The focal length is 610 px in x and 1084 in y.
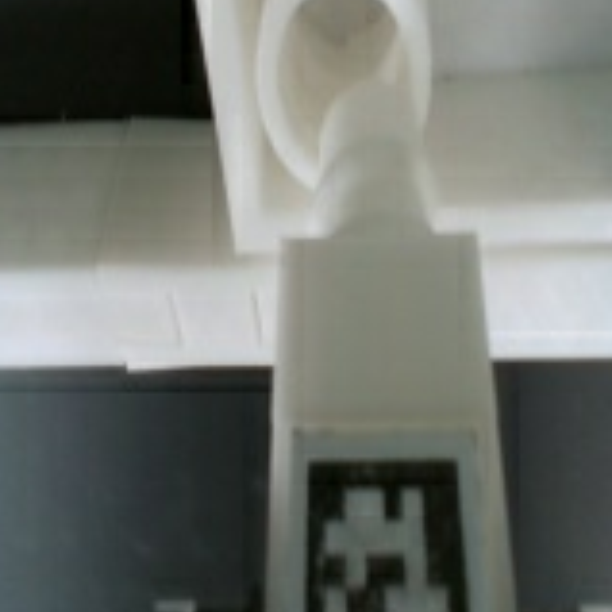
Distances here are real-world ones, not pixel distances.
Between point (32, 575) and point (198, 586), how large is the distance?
0.07 meters

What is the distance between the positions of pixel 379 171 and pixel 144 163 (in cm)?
8.1

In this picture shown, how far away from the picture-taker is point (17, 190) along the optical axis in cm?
15.5

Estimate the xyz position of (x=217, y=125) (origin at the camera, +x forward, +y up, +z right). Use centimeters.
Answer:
(12.0, 2.0, -1.7)

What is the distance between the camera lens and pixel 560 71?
0.462 feet

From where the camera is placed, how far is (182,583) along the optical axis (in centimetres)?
27.2

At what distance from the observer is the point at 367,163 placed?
0.305 feet

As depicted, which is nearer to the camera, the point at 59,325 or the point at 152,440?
the point at 59,325

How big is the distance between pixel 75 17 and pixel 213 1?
56mm

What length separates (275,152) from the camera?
127mm

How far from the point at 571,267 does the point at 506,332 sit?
17 millimetres

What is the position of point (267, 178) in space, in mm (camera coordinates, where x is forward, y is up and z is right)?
(128, 15, -8)

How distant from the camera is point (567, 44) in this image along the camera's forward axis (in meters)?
0.14

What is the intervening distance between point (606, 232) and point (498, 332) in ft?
0.09

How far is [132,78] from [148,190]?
0.02m

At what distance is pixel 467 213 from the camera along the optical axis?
0.13m

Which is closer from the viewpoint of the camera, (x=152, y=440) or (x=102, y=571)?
(x=152, y=440)

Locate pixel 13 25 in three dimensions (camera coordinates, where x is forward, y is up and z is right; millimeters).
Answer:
(152, 38, -70)

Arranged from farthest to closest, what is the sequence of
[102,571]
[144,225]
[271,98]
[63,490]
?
[102,571]
[63,490]
[144,225]
[271,98]

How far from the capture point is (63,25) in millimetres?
150

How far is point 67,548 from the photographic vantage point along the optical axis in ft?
0.87

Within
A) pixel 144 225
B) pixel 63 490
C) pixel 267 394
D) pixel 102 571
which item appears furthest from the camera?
pixel 102 571
